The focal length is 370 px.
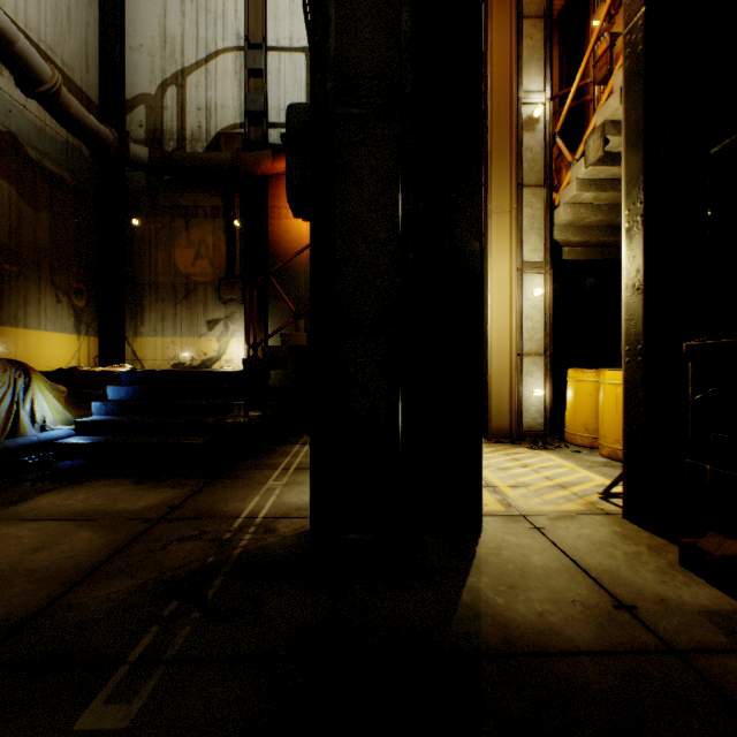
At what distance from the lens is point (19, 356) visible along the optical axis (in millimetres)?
6641

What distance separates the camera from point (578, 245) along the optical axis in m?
7.11

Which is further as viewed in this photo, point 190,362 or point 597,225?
point 190,362

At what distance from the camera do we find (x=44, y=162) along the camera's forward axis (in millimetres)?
7176

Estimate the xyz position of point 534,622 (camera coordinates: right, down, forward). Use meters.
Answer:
(0.81, 1.24, 1.79)

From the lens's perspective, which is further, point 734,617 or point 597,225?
point 597,225

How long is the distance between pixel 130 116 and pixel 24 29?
2.24m

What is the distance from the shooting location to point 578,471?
442cm

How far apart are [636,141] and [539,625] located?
11.4ft

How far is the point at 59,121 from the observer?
6.41m

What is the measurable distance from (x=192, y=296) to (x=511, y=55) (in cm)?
810

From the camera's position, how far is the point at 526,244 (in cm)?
656

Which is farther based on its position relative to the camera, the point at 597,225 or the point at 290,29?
the point at 290,29

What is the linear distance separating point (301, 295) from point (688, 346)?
7952mm

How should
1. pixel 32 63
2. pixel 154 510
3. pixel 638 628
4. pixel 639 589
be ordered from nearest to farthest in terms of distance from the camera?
pixel 638 628 < pixel 639 589 < pixel 154 510 < pixel 32 63

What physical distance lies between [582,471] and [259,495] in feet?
12.2

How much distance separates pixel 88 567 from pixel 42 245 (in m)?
7.56

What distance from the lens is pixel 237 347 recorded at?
898cm

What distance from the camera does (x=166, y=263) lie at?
8945 mm

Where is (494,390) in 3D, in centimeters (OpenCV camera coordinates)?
(222, 39, 648)

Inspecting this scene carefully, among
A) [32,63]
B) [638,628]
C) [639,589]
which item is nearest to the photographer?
[638,628]

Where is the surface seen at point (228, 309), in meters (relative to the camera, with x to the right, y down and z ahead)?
(-3.41, -1.45, 8.98)

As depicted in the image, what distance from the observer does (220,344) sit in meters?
8.98
